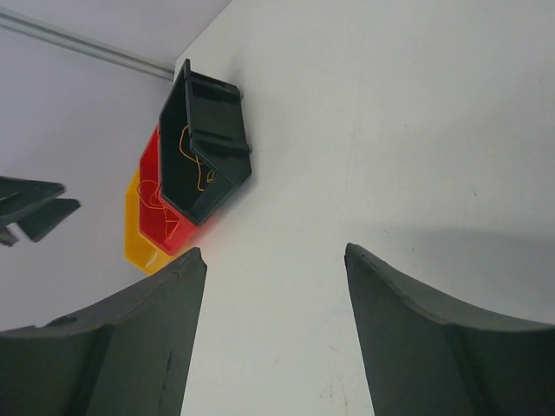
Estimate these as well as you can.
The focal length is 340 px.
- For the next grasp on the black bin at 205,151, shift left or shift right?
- left
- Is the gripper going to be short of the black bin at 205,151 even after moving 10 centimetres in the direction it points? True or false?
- true
